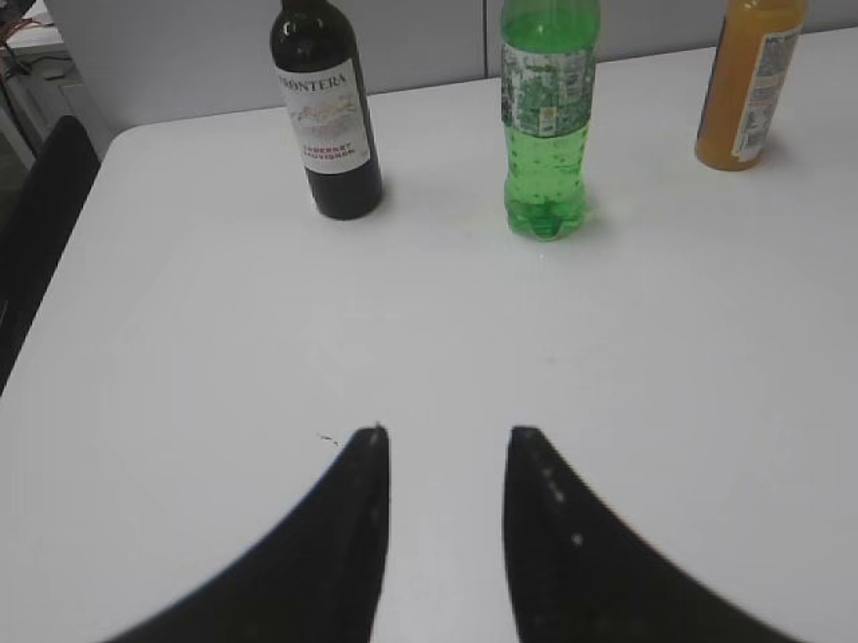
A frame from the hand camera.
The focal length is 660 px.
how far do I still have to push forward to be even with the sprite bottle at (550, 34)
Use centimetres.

about 33.6cm

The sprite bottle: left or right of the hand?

right

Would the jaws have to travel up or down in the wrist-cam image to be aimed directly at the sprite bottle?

up

